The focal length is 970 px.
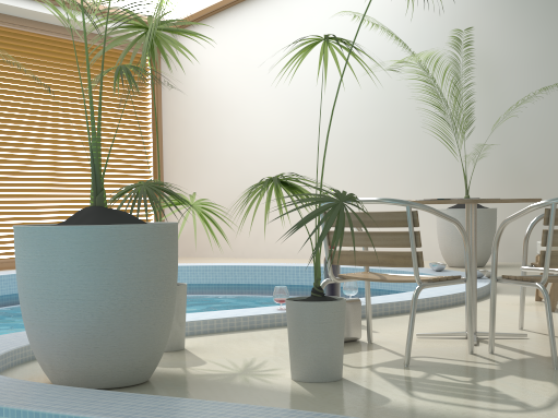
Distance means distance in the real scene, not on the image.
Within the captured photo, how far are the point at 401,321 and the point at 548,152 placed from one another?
6.07 m

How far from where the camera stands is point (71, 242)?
358 centimetres

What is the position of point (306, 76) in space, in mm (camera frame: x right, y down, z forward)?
(352, -1718, 12834)

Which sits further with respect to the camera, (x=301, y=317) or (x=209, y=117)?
(x=209, y=117)

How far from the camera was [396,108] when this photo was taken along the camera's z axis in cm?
1219

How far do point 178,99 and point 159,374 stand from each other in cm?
1012

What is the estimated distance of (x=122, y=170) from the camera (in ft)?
44.6

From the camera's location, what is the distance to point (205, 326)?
211 inches

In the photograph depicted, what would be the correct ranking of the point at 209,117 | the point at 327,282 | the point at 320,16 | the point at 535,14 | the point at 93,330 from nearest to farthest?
the point at 93,330 < the point at 327,282 < the point at 535,14 < the point at 320,16 < the point at 209,117

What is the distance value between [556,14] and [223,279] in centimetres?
481

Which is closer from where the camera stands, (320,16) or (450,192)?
(450,192)

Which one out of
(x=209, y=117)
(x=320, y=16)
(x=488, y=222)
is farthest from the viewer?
(x=209, y=117)

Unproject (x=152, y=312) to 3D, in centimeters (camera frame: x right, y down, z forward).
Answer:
(-49, 40, 371)

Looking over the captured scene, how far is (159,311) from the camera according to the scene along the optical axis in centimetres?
375

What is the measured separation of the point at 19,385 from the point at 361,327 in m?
2.56

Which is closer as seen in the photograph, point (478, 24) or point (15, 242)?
point (15, 242)

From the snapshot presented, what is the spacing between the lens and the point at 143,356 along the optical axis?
3.73 m

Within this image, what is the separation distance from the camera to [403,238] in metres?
4.31

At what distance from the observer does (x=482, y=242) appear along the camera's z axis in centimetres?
1053

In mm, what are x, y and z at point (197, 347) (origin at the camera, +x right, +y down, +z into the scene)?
(-413, 699, 4834)

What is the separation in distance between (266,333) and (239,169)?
8127 mm

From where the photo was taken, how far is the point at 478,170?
38.3 feet

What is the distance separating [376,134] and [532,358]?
8.14 m
